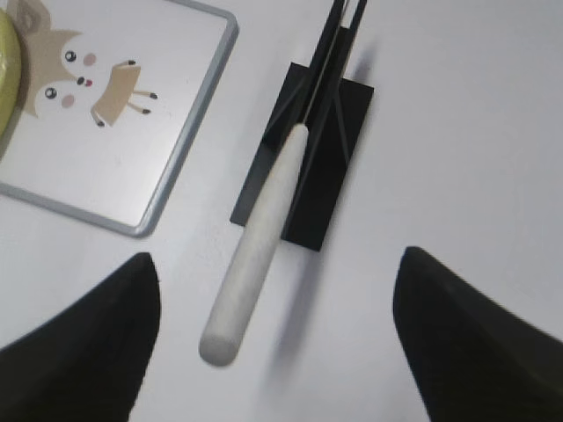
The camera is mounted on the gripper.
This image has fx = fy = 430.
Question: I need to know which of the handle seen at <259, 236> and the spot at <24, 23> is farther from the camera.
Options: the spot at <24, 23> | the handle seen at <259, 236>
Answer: the spot at <24, 23>

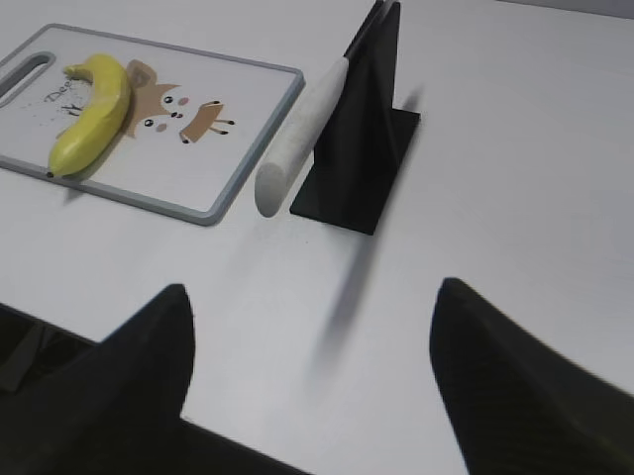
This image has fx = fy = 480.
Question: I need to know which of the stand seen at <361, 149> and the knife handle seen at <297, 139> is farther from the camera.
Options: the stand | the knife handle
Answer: the stand

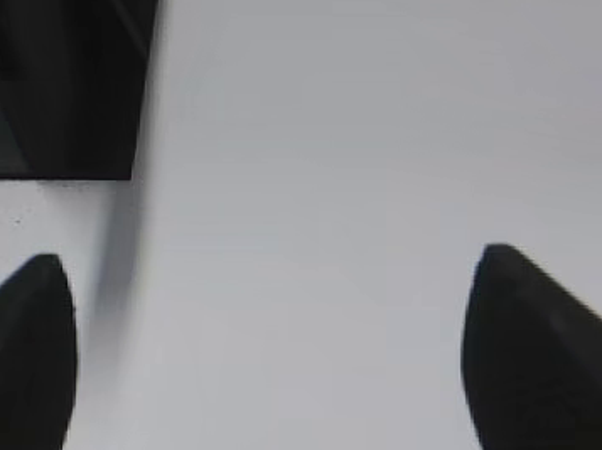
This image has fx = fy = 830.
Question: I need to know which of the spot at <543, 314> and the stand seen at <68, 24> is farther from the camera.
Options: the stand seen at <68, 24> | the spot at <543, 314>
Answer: the stand seen at <68, 24>

